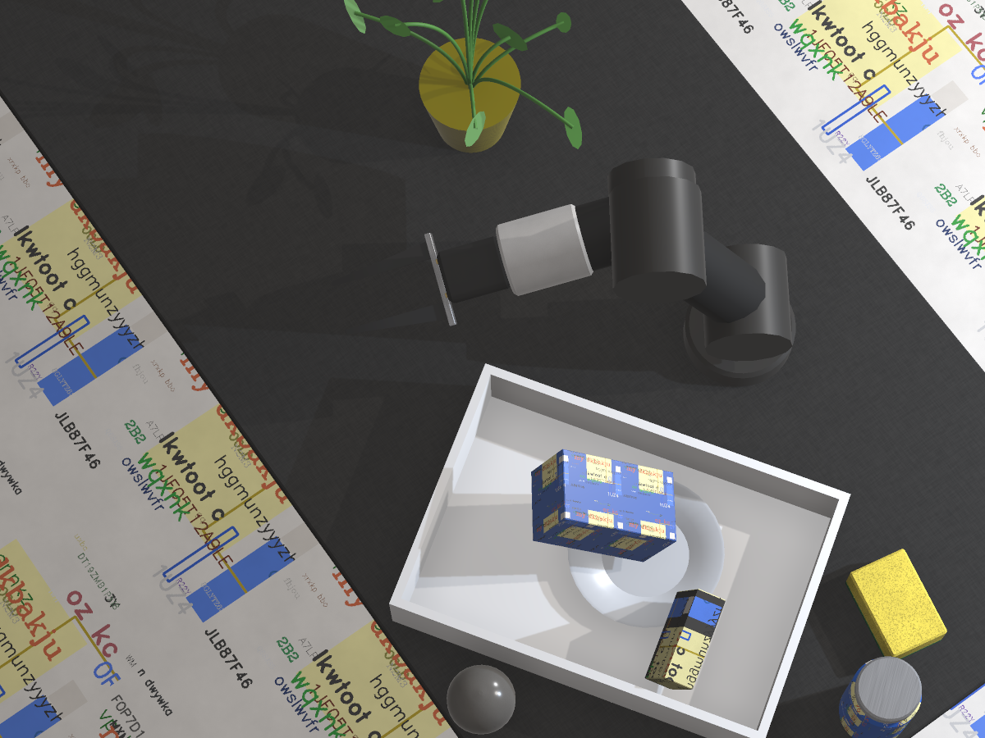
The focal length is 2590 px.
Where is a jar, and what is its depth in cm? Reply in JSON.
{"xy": [881, 699], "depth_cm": 241.3}
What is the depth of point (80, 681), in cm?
320.6
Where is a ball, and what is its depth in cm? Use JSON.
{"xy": [481, 699], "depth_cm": 247.0}
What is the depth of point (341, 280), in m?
2.536
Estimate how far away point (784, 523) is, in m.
2.587
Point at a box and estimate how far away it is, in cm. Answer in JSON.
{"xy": [684, 640], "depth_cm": 245.9}
